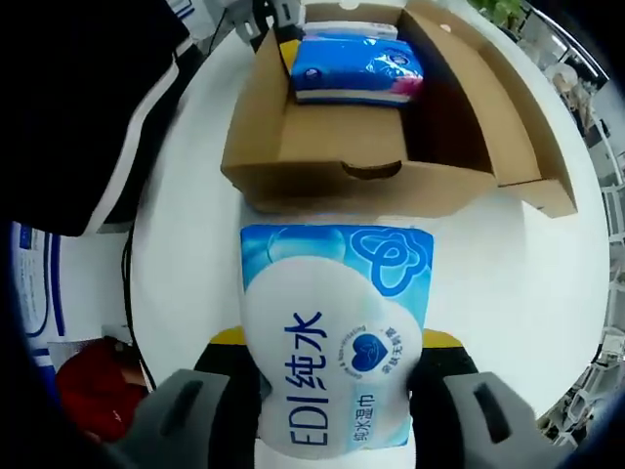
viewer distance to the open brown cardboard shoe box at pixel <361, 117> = 0.195 m
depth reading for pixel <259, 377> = 0.071 m
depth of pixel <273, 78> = 0.152 m
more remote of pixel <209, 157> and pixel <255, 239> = Pixel <209, 157>
